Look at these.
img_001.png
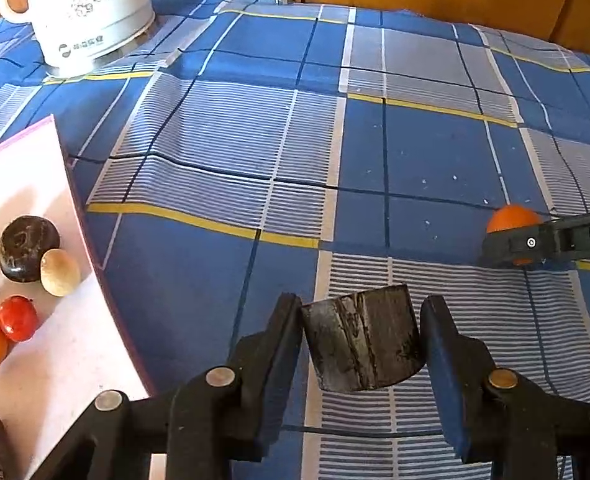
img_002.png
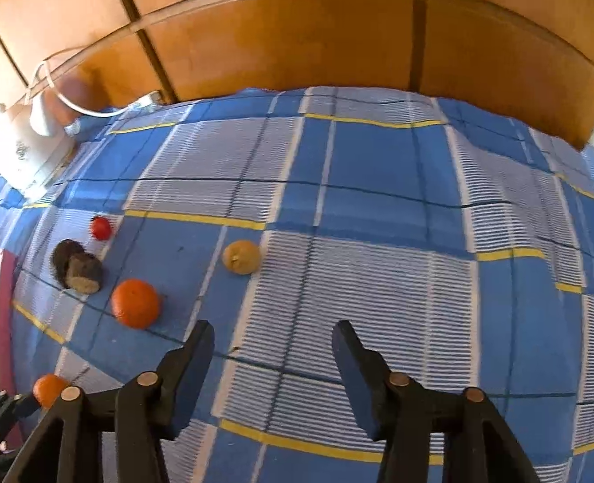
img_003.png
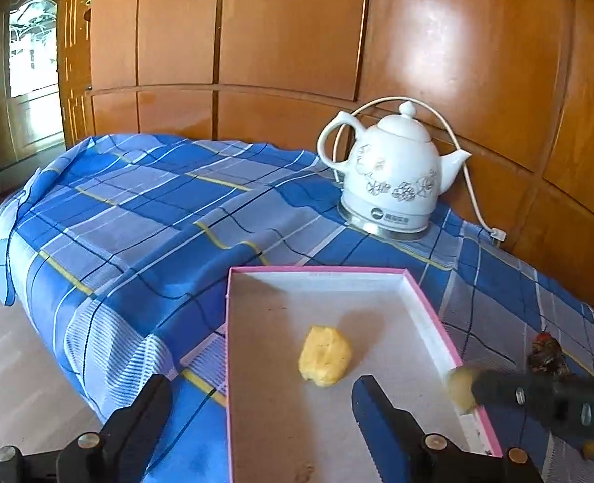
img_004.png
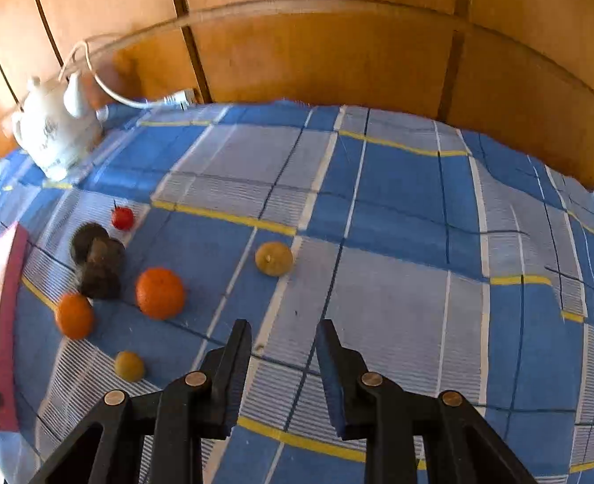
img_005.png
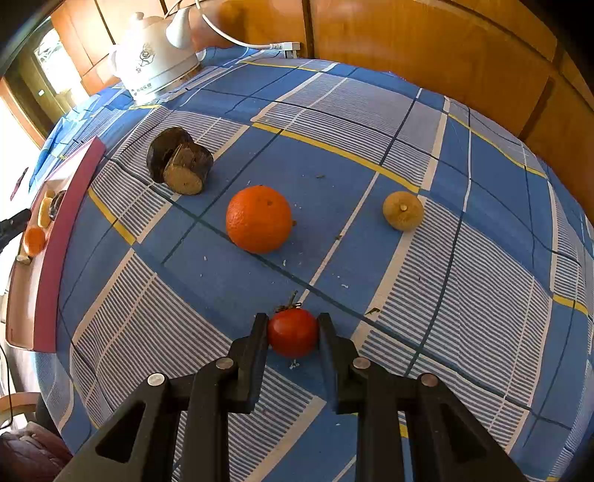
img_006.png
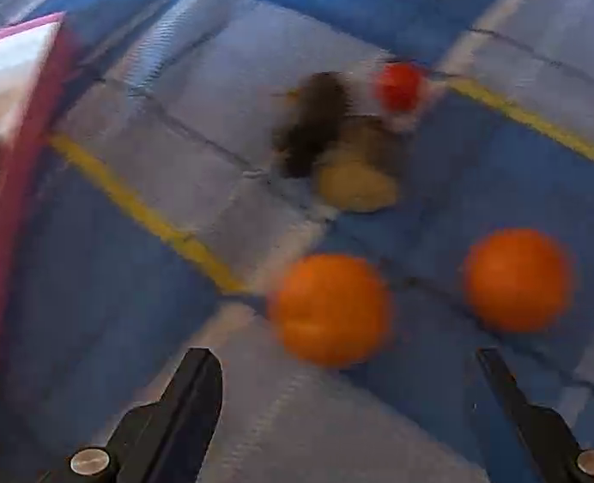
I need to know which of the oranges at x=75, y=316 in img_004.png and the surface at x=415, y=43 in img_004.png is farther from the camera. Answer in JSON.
{"estimate": "surface at x=415, y=43 in img_004.png"}
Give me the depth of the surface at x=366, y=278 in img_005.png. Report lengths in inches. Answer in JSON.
{"estimate_in": 5}
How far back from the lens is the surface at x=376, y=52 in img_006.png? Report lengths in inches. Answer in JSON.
{"estimate_in": 11}
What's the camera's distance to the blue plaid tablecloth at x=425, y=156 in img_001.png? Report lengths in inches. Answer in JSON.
{"estimate_in": 11}
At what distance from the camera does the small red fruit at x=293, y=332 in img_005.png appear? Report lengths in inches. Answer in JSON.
{"estimate_in": 4}
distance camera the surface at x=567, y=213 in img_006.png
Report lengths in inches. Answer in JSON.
{"estimate_in": 9}
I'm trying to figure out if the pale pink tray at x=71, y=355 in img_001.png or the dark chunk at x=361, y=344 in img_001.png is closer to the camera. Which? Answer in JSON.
{"estimate": "dark chunk"}
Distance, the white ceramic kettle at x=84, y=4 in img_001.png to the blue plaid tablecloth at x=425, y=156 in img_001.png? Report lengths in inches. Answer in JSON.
{"estimate_in": 14}
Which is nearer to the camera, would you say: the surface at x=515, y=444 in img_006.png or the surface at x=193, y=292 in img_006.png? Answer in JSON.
{"estimate": "surface at x=515, y=444 in img_006.png"}
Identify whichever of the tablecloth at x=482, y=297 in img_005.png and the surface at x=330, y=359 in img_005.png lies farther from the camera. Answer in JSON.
{"estimate": "tablecloth at x=482, y=297 in img_005.png"}
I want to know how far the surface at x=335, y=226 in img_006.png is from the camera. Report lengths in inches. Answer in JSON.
{"estimate_in": 9}
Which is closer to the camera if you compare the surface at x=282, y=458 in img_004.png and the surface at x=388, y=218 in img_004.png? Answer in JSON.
{"estimate": "surface at x=282, y=458 in img_004.png"}
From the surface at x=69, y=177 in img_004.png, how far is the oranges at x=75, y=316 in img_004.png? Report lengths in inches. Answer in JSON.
{"estimate_in": 12}
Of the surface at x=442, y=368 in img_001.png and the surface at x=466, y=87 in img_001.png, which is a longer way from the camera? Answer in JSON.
{"estimate": "surface at x=466, y=87 in img_001.png"}
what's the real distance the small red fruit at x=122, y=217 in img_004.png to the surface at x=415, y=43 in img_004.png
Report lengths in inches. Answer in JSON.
{"estimate_in": 16}
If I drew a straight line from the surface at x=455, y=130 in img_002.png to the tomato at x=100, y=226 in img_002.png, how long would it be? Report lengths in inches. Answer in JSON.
{"estimate_in": 15}
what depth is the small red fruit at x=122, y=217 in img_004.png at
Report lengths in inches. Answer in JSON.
{"estimate_in": 9}
